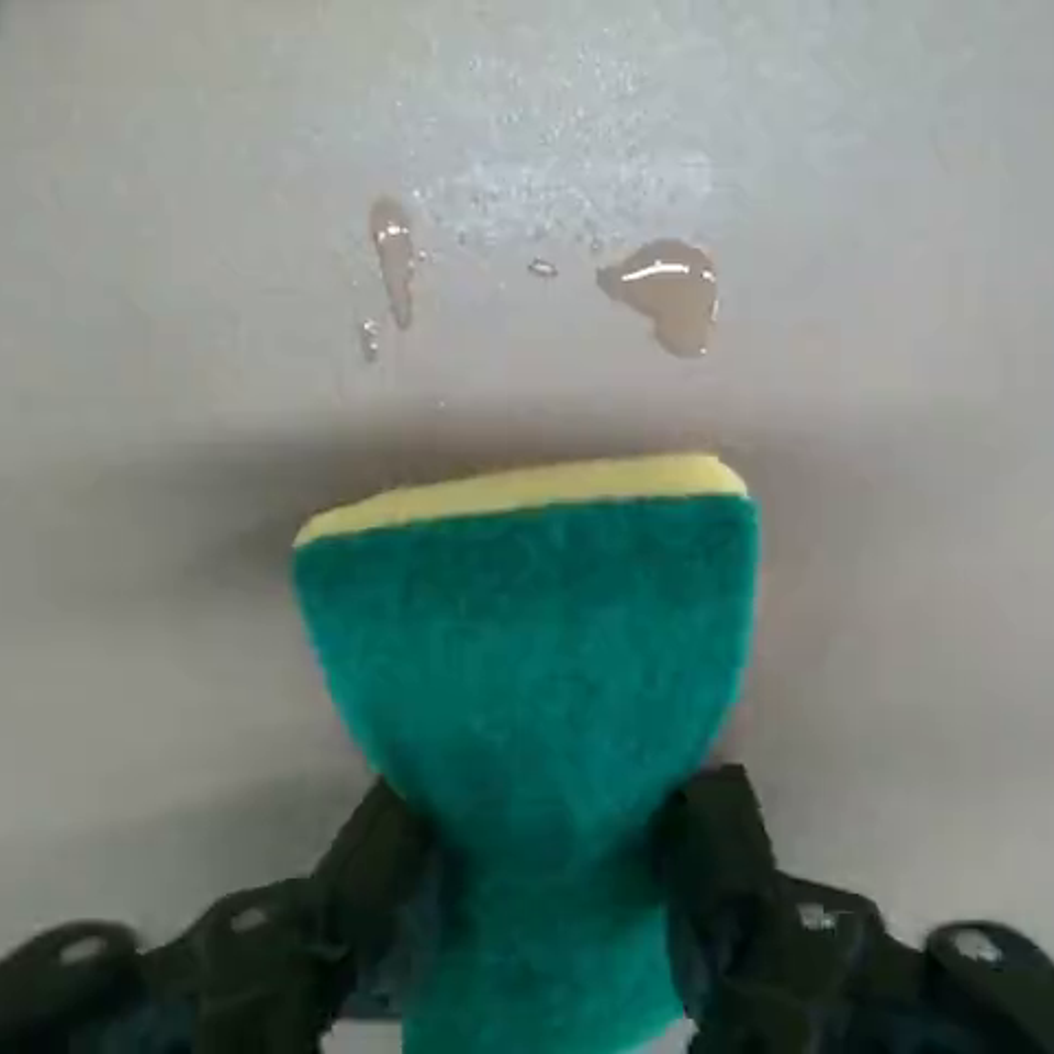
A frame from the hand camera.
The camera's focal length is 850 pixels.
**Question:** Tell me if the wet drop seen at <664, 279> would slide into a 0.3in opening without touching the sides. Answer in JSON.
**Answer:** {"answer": false}

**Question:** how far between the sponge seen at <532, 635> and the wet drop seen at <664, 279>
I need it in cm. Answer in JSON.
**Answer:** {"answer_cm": 6.5}

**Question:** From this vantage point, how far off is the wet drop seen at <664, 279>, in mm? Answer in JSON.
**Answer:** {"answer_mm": 145}

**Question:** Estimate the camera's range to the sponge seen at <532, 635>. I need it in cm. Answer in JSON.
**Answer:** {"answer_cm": 12.2}

